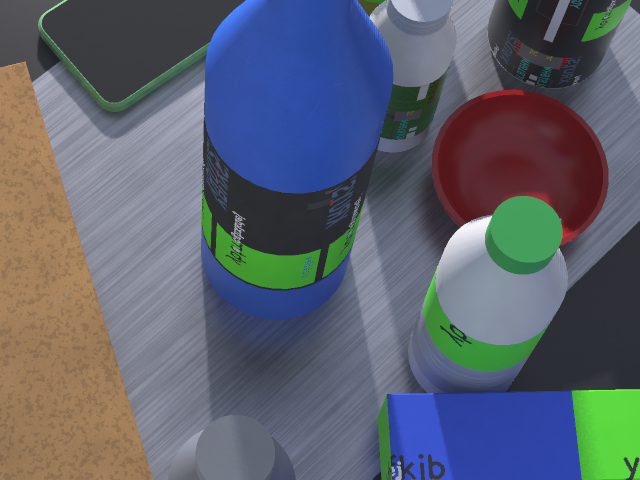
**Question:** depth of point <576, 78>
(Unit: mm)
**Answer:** 829 mm

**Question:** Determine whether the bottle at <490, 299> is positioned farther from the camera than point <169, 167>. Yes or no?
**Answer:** No

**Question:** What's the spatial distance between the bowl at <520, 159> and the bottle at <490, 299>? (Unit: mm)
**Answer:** 180 mm

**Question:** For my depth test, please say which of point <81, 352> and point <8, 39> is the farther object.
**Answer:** Point <8, 39>

